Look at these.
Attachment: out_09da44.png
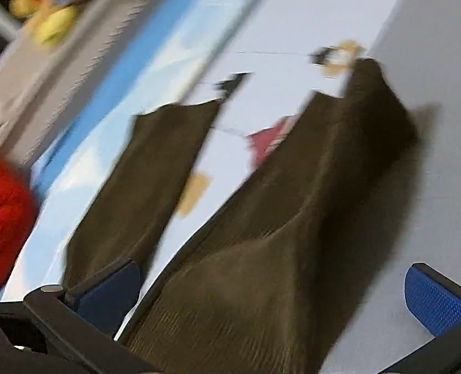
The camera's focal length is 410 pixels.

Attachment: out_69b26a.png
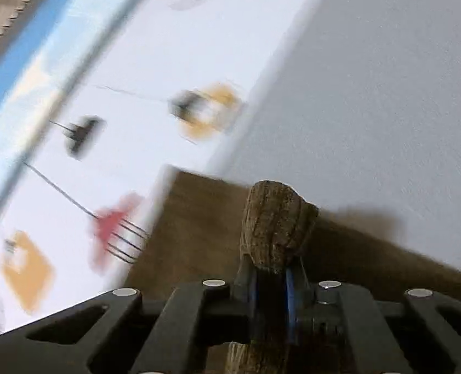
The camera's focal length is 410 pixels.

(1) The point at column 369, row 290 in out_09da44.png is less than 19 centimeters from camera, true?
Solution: no
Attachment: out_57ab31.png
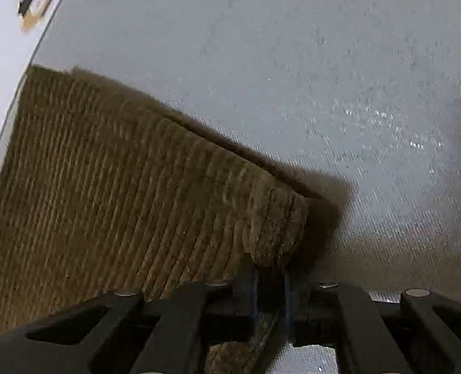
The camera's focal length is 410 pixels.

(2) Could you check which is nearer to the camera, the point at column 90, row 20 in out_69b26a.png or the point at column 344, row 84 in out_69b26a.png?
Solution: point at column 344, row 84 in out_69b26a.png
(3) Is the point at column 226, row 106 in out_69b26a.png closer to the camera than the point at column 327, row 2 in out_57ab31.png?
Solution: no
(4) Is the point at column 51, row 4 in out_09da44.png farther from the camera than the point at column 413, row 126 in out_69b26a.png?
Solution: yes
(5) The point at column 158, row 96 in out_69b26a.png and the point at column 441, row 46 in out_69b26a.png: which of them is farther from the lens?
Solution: point at column 158, row 96 in out_69b26a.png
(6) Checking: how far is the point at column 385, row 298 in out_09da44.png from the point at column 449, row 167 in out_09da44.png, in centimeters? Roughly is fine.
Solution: 12
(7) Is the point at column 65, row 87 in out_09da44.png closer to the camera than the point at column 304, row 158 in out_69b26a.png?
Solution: no
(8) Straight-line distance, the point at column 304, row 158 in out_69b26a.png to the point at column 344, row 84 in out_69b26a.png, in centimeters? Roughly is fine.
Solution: 7
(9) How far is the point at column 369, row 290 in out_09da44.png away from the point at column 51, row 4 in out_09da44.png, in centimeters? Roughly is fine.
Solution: 146
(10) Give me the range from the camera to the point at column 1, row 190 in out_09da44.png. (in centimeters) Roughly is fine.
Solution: 87
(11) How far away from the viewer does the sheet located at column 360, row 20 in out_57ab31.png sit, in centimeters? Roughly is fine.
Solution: 18
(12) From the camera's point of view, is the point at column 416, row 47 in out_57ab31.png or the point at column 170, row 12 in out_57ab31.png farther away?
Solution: point at column 170, row 12 in out_57ab31.png
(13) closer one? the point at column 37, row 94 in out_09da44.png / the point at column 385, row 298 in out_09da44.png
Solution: point at column 385, row 298 in out_09da44.png
